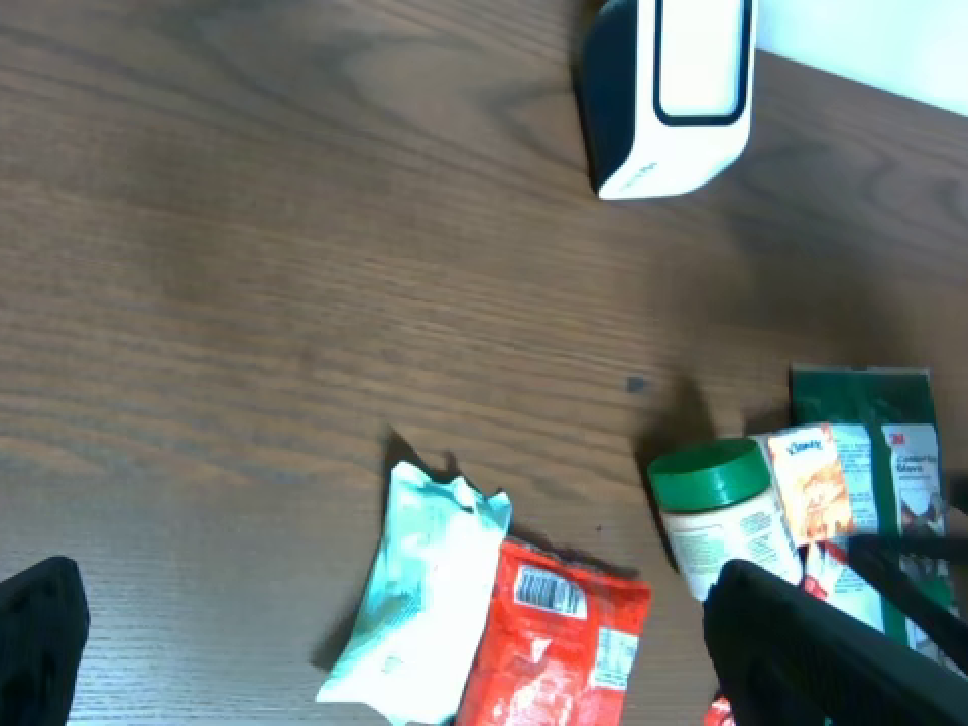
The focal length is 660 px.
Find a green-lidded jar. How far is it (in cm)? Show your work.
Position in the image: (710, 480)
Endpoints: (668, 539), (779, 503)
Apparent size = √((779 − 668)² + (539 − 503)²) = 117 px
True size ≈ 6.5 cm
Depth = focal length × true size ÷ apparent size = 660 × 6.5 ÷ 117 = 36.7 cm
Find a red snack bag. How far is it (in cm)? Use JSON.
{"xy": [567, 614], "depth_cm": 36.3}
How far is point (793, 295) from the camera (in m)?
0.49
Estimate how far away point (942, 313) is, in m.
0.54
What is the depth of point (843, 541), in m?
0.45
